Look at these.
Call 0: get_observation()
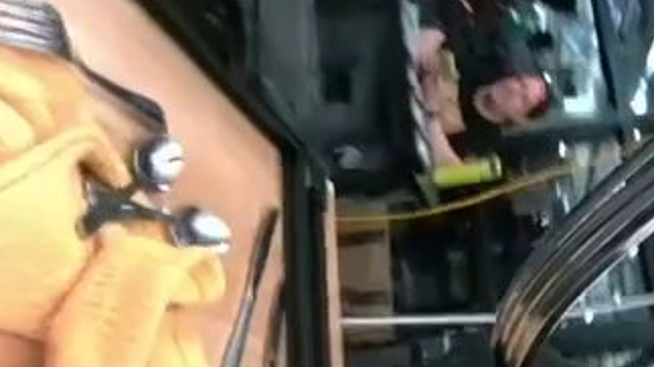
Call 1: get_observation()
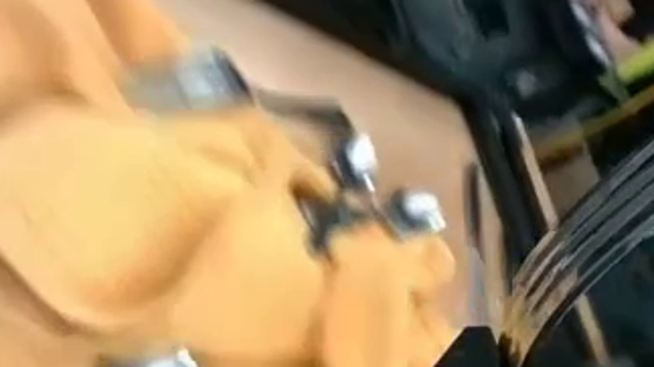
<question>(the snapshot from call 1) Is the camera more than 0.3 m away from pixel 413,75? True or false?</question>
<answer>True.</answer>
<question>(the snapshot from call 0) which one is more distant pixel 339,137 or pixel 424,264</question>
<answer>Pixel 424,264 is deeper.</answer>
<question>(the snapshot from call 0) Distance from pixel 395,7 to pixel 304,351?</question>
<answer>That's roughly 2.16 m.</answer>
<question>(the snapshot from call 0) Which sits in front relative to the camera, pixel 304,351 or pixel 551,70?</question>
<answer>Pixel 304,351 is closest.</answer>
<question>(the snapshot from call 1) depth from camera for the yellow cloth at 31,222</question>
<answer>Estimated at 0.21 m.</answer>
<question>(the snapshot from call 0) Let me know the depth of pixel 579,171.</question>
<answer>It's 3.19 m away.</answer>
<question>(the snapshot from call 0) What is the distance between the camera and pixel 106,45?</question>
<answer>Roughly 0.44 m from the viewpoint.</answer>
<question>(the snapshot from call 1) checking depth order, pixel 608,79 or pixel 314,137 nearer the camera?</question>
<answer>Pixel 314,137 sits closer.</answer>
